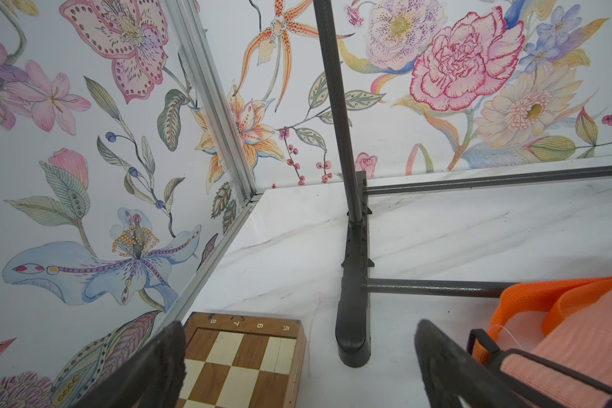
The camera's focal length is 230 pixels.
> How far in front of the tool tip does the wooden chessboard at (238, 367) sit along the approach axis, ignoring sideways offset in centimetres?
Approximately 5 cm
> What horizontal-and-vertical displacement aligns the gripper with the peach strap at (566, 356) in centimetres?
Right by 14 cm, down by 4 cm
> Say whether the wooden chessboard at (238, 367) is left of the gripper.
Yes
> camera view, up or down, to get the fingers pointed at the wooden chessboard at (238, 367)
Down
